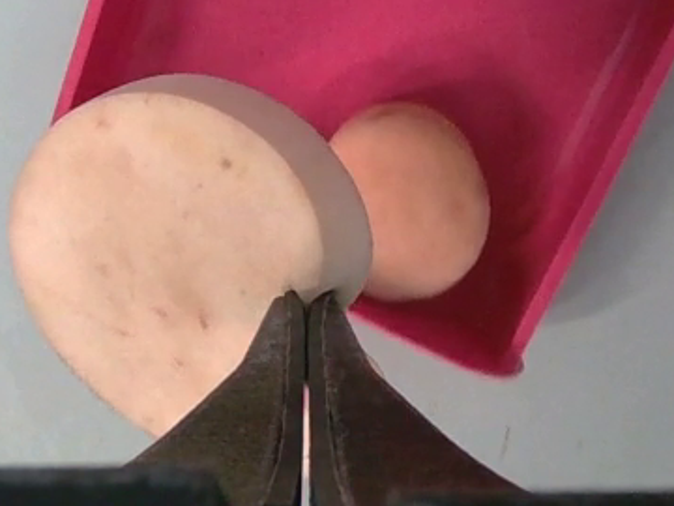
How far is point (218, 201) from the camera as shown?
140mm

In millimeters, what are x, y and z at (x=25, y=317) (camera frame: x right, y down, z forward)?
(-126, 26, 323)

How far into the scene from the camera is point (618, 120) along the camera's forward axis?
0.788ft

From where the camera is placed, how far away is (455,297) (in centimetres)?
27.8

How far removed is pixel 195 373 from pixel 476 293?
138 millimetres

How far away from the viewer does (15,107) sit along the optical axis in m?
0.31

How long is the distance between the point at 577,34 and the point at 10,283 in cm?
23.3

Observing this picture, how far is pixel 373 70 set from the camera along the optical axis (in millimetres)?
276

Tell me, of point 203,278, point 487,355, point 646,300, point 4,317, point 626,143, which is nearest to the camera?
point 203,278

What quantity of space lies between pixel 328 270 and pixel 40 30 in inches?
8.44

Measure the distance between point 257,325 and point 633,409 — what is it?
193mm

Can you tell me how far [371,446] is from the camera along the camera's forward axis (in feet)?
0.27

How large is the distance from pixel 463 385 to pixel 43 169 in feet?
0.62

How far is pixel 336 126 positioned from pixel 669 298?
0.13 meters

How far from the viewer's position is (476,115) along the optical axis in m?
0.27

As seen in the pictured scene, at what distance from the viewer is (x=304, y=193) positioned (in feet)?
0.44

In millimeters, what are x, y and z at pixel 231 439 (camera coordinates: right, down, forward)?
(-11, 19, 83)

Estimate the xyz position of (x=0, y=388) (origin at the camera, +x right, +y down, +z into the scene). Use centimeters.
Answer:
(-13.9, 5.6, 33.1)

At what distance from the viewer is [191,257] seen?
0.15 metres

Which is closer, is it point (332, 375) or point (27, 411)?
point (332, 375)

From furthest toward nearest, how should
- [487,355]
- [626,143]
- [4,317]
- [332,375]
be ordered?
[4,317] → [487,355] → [626,143] → [332,375]

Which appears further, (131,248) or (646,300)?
(646,300)

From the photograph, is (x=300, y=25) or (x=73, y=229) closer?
(x=73, y=229)
